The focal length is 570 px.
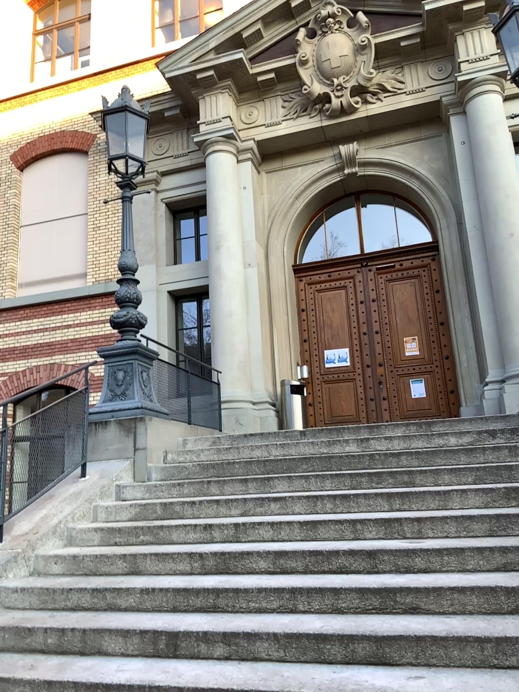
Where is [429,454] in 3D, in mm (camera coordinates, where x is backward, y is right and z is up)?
(-4488, 1338, -902)

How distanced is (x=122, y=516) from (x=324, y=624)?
2105mm

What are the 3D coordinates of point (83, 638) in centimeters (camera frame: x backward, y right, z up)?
(-294, -89, -153)

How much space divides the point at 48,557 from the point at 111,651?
1.22 m

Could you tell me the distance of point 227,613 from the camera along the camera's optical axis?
116 inches

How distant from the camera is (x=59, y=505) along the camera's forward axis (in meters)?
4.32

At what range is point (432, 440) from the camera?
15.4 ft

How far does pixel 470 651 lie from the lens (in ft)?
8.00

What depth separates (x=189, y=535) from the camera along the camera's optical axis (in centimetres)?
386

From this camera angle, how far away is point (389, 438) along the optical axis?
494 cm

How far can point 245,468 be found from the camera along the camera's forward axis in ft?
16.0

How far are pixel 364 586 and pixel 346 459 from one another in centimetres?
172

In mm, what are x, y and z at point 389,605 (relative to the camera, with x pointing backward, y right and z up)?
(-2838, 646, -1318)

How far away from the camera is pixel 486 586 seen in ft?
9.25

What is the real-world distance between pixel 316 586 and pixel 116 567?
1.32 meters

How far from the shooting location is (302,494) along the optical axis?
422cm
